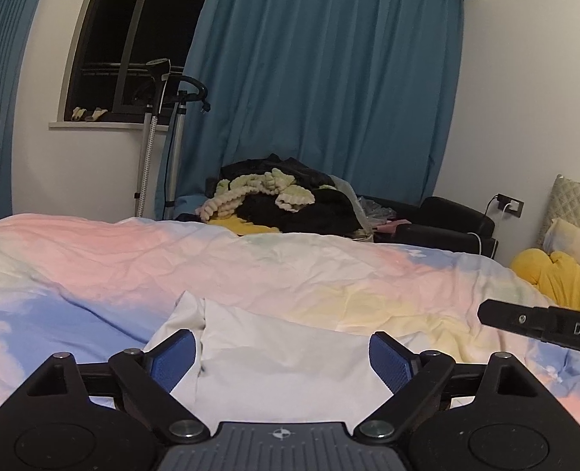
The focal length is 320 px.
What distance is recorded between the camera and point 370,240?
1.481 m

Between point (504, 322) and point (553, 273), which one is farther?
point (553, 273)

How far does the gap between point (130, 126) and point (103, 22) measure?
0.722 meters

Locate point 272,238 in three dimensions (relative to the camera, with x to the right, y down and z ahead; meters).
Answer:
(-0.040, 0.006, 0.755)

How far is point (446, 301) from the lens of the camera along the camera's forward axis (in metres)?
0.616

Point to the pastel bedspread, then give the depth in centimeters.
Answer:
[113,267], 45.7 centimeters

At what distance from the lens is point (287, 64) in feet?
5.142

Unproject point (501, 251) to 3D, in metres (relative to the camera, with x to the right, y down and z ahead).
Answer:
(1.155, 0.069, 1.494)

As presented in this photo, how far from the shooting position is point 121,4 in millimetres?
1311

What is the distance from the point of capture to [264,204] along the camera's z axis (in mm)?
1399

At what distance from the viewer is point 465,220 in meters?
1.629

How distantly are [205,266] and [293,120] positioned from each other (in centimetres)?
134.9

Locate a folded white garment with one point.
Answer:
[281,357]

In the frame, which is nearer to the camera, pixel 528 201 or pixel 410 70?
pixel 528 201

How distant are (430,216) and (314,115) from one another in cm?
92.4

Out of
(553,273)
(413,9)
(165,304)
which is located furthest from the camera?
(413,9)

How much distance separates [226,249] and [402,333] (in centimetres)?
36.7

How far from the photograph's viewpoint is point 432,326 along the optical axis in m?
0.508

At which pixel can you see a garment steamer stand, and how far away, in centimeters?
(145, 136), 129.7 centimeters

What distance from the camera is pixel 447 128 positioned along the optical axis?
6.284 feet
